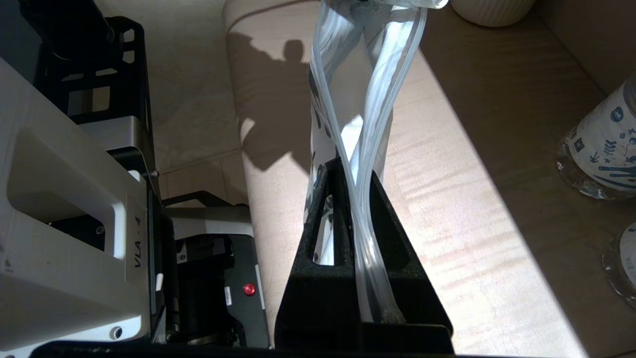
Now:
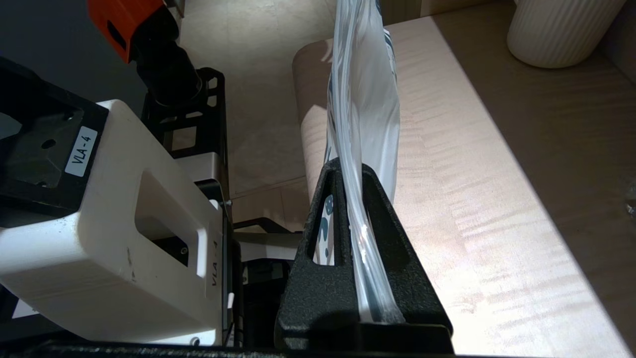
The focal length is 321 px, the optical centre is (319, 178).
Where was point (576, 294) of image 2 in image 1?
[512, 250]
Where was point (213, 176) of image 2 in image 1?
[133, 143]
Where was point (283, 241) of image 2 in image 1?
[224, 215]
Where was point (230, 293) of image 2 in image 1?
[159, 274]
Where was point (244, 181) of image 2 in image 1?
[180, 153]
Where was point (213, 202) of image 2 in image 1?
[134, 173]
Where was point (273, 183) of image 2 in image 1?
[212, 154]
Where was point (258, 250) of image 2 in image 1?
[196, 226]
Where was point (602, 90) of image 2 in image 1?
[537, 50]
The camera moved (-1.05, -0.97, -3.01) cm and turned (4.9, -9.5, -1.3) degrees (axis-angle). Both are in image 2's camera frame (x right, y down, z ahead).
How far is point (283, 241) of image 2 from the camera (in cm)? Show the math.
In image 1: (224, 215)
Lens distortion: small
Corrected for the turn = (224, 215) rotated by (-4.9, 9.5, 1.3) degrees = (278, 240)
Shift in x = 278 - 283 = -5 px, too small to triangulate
Depth ≈ 86.4 cm
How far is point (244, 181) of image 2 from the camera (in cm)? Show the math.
In image 1: (180, 153)
Lens distortion: small
Corrected for the turn = (180, 153) rotated by (-4.9, 9.5, 1.3) degrees = (240, 179)
Shift in x = 240 - 244 = -4 px, too small to triangulate
Depth ≈ 130.9 cm
